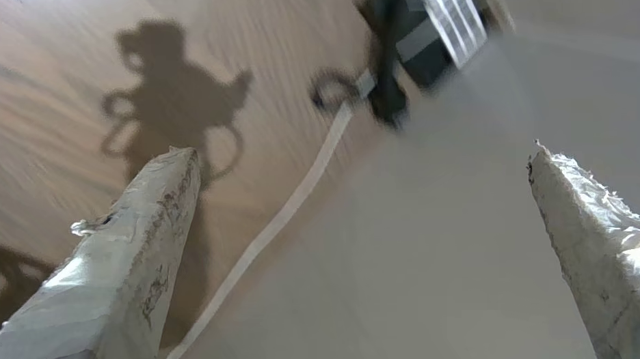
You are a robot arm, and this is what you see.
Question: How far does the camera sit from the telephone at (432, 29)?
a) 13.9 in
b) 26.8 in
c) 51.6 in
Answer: b) 26.8 in

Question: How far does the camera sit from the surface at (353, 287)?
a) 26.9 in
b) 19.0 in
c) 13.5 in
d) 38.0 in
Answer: a) 26.9 in

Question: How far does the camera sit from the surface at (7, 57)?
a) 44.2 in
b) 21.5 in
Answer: b) 21.5 in

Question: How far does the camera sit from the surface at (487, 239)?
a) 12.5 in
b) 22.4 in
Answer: b) 22.4 in

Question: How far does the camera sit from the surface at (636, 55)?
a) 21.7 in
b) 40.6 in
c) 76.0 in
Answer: a) 21.7 in

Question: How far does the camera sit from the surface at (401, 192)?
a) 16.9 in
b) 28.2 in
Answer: b) 28.2 in

